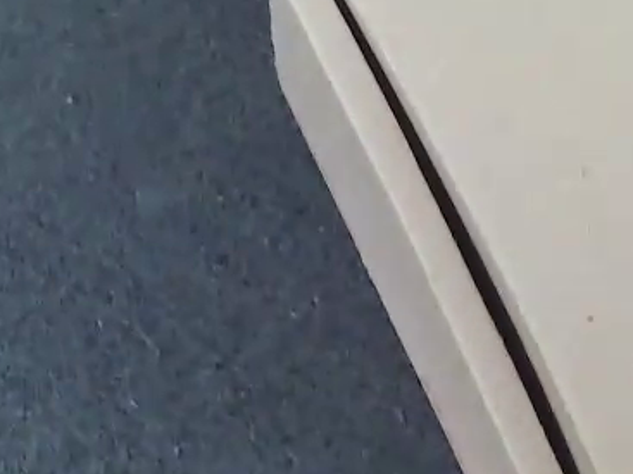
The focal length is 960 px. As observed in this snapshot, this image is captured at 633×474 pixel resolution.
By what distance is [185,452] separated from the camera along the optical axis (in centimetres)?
21.5

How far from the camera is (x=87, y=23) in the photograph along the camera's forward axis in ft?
0.724

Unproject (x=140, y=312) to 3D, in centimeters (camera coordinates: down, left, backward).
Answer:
(1.7, 4.0, -21.6)

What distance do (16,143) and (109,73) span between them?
2.8cm

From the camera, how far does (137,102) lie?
0.721 feet

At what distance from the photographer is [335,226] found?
0.219m

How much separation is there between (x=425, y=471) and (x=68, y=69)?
0.420ft

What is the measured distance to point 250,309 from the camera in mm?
218

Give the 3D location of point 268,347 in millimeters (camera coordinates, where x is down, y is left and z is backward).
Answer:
(25, 11, -217)

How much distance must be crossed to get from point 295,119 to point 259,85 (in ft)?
0.071

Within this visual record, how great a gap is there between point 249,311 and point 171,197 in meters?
0.032

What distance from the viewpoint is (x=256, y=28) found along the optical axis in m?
0.222

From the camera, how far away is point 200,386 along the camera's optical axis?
0.708ft

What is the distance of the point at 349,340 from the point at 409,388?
1.8 centimetres

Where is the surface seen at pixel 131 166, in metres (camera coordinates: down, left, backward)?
(-0.017, 0.043, -0.219)

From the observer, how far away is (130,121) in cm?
21.9

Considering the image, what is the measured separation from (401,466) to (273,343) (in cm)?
4.1

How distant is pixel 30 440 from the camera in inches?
8.38
